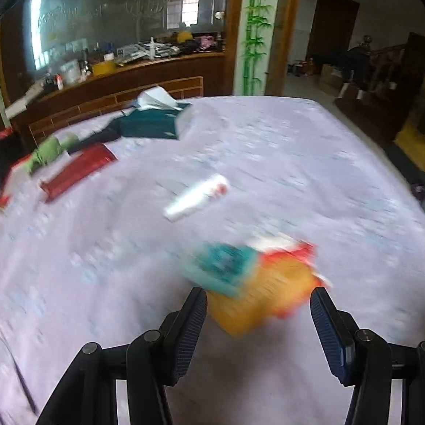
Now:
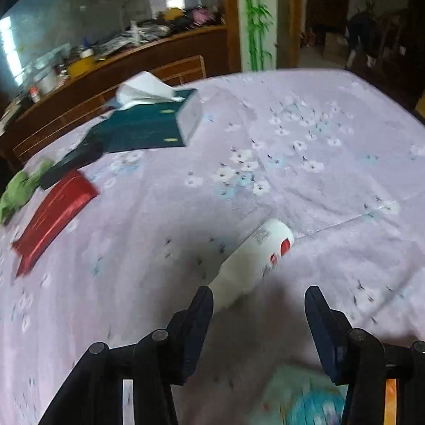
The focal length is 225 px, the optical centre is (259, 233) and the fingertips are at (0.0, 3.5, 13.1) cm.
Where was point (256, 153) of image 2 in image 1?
[220, 147]
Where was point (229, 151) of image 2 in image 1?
[204, 145]
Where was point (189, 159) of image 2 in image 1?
[178, 146]
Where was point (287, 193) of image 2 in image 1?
[233, 169]
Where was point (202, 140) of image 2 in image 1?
[188, 137]
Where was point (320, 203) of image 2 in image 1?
[252, 175]
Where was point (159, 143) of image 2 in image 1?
[160, 134]
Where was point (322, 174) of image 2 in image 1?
[258, 161]
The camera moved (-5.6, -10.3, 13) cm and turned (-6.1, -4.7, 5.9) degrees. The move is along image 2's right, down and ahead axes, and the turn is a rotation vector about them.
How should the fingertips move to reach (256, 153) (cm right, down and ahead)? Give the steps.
Same point in image 1: (220, 147)
Lens distortion: too large to triangulate
Depth by eye: about 26.1 cm
Right of the camera: about -0.4 cm
Down from the camera: about -9.8 cm
Offset = (right, down, depth) - fingertips = (-0.4, -9.8, 26.1) - (0.0, 3.5, 13.1) = (-0.4, -13.3, 13.0) cm
Between the fingers? no
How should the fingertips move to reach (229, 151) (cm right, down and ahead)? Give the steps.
Same point in image 1: (204, 145)
Lens distortion: too large to triangulate
Depth by eye: about 26.4 cm
Right of the camera: about -3.7 cm
Down from the camera: about -10.1 cm
Offset = (right, down, depth) - fingertips = (-3.7, -10.1, 26.4) - (0.0, 3.5, 13.1) = (-3.7, -13.6, 13.3) cm
Between the fingers? no
